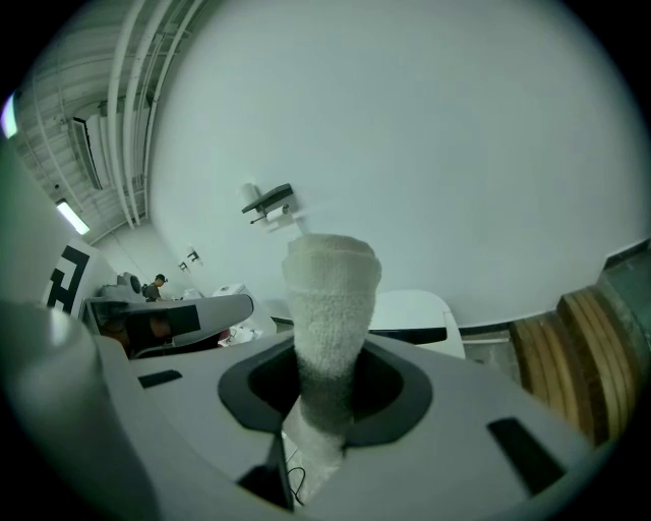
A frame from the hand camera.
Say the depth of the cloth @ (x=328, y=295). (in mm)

~71 millimeters

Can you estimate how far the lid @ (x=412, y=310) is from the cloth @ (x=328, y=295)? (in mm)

~533 millimeters

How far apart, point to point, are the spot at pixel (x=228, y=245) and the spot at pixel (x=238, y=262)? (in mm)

~160 millimeters

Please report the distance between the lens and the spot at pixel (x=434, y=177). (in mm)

~407 millimeters

